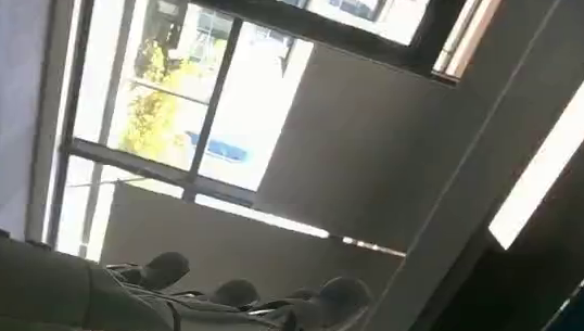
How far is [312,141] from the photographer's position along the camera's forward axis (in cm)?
280.8

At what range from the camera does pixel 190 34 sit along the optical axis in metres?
2.64

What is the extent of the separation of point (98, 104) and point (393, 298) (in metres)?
2.30

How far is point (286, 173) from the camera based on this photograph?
2896 millimetres

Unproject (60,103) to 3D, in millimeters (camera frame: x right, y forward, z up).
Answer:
(-1298, 2504, 347)

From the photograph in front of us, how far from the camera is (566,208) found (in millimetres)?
2349

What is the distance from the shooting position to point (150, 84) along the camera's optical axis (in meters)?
2.76

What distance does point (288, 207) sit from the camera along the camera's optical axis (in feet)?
9.80

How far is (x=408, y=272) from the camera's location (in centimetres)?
312.1

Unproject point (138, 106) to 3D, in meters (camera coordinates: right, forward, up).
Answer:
(-0.949, 2.814, 0.362)

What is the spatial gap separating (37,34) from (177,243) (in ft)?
5.07

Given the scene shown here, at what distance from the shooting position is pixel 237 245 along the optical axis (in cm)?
307.7

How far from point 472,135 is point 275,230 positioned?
1295 millimetres

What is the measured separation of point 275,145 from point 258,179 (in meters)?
0.27

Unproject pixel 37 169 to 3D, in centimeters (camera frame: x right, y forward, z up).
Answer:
(-151.9, 265.2, -2.6)

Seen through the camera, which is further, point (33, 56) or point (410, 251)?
point (410, 251)

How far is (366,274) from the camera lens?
10.356 feet

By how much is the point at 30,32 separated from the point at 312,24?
142.2cm

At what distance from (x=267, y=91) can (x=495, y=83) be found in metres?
1.23
